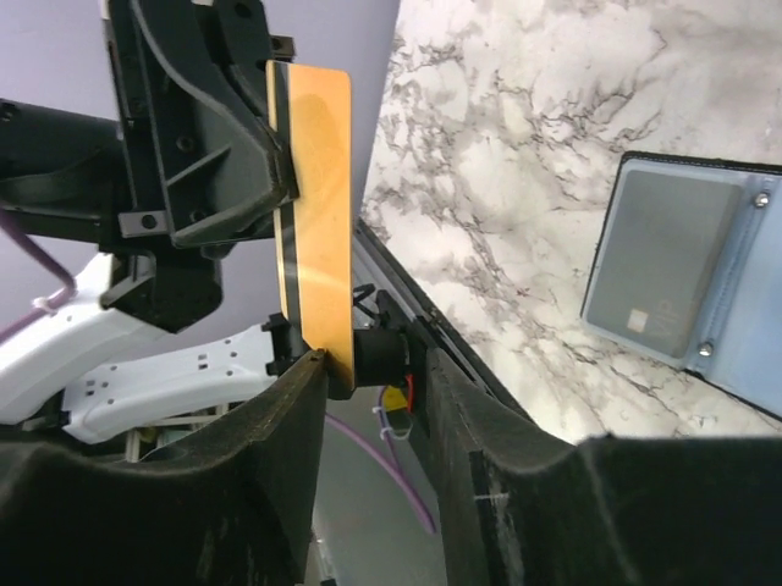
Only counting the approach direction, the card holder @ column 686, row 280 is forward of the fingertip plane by 7 centimeters.
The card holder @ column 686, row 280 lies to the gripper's right.
